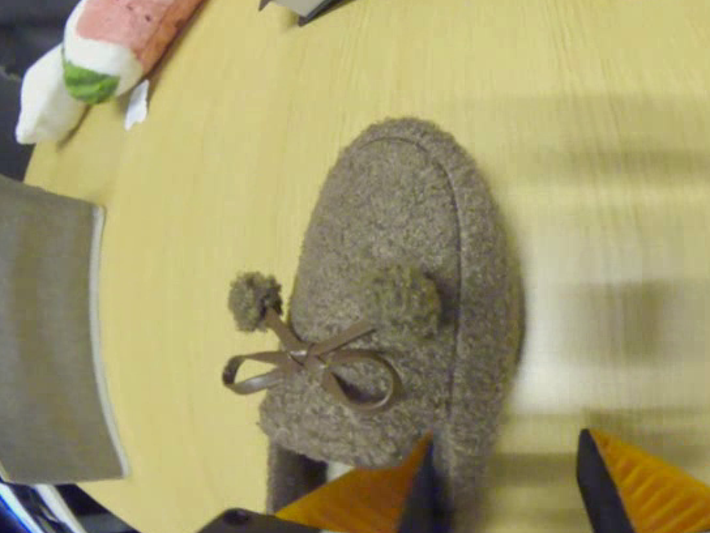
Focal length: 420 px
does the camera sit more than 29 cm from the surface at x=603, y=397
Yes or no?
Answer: No.
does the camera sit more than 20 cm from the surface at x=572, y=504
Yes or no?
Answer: No.
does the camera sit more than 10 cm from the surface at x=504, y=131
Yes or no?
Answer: Yes.
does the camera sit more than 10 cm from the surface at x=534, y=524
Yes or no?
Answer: Yes.
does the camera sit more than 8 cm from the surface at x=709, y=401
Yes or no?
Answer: Yes.
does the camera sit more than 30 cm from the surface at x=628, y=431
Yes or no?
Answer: No.
